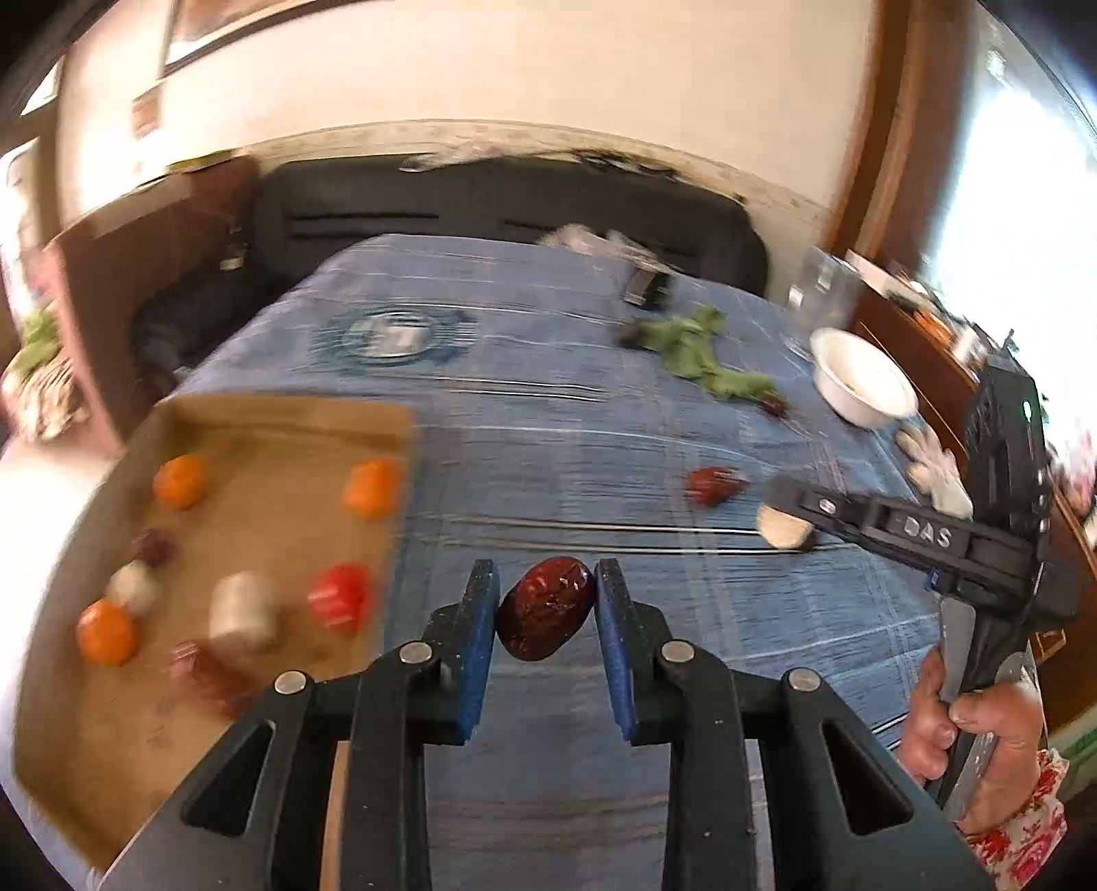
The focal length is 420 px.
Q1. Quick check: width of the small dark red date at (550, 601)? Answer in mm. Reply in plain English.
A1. Approximately 21 mm.

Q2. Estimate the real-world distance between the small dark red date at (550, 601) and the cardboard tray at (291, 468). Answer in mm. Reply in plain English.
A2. Close to 207 mm.

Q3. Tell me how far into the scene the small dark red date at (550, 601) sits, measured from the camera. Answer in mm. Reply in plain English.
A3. Roughly 110 mm.

